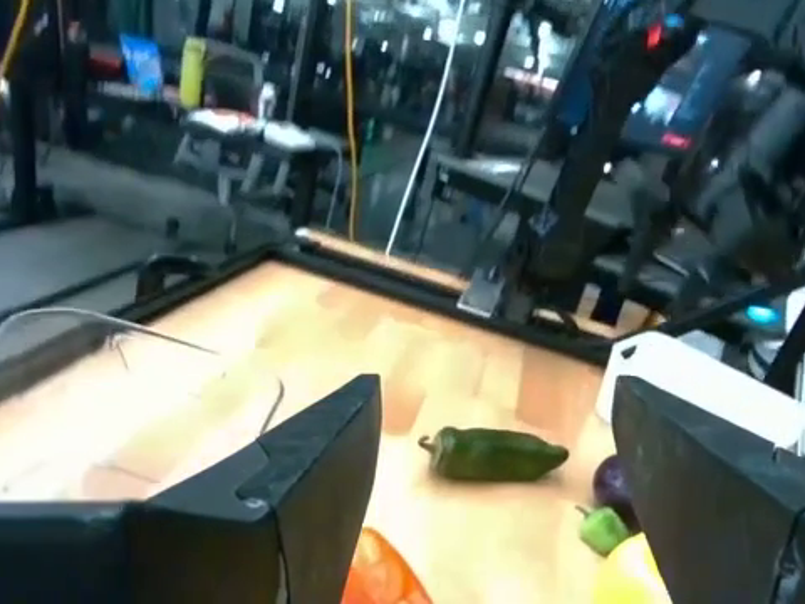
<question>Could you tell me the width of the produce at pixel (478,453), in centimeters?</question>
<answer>4.2 cm.</answer>
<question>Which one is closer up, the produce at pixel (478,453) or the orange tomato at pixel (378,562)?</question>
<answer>The orange tomato.</answer>
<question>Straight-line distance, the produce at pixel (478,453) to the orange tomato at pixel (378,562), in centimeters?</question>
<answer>15.5 cm.</answer>
